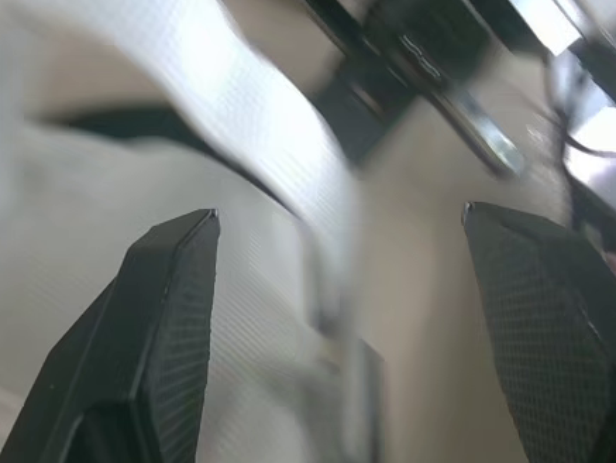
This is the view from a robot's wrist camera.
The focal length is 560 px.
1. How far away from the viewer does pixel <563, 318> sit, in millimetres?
68
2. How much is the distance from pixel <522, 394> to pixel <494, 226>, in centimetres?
2.6
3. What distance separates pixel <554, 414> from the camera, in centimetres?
7.1
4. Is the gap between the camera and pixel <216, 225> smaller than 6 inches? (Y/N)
Y
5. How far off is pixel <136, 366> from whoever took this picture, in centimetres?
6.1
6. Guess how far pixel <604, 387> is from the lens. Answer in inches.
2.4
